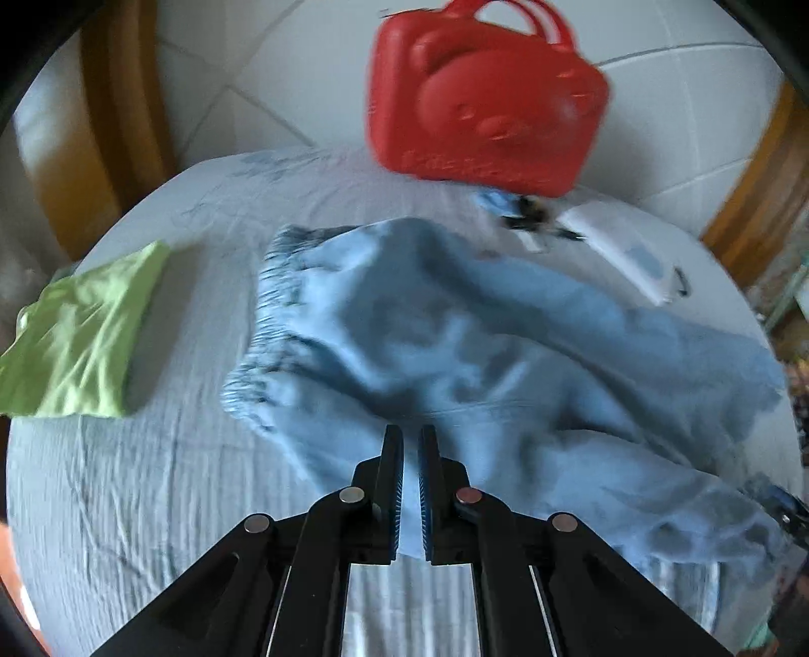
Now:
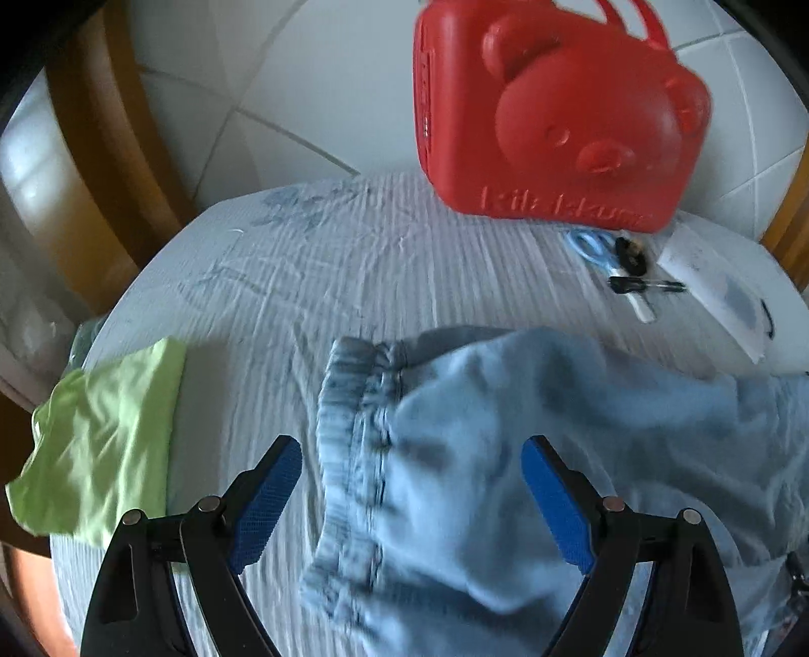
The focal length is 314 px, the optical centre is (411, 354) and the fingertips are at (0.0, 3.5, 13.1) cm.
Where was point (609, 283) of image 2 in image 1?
[501, 223]
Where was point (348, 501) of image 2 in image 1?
[273, 314]
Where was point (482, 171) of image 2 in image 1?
[407, 138]
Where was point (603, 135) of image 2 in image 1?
[503, 112]
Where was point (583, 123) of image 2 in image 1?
[486, 103]
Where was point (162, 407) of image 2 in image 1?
[145, 285]
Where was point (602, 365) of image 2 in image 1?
[474, 254]
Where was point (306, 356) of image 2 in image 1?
[260, 253]
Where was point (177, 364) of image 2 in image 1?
[162, 258]
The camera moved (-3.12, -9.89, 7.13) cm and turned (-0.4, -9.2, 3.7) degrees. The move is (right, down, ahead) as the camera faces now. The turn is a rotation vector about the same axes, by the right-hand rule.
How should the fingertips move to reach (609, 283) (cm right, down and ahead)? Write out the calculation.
Match in image 1: (501, 223)
Lens distortion: too large to triangulate
Estimated depth ≈ 23.8 cm
Right of the camera ≈ 17.9 cm
Down from the camera ≈ -6.4 cm
Offset = (right, down, depth) − fingertips = (17.9, -6.4, 23.8) − (0.0, 3.5, 13.1) = (17.9, -9.9, 10.7) cm
Is that point where the fingertips would close? no
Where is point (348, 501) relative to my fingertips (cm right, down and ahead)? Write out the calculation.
Match in image 1: (273, 314)
Lens distortion: too large to triangulate
Estimated depth ≈ 14.4 cm
Right of the camera ≈ -3.2 cm
Down from the camera ≈ 7.4 cm
Offset = (right, down, depth) − fingertips = (-3.2, 7.4, 14.4) − (0.0, 3.5, 13.1) = (-3.2, 3.9, 1.3) cm
Is that point where the fingertips would close? no
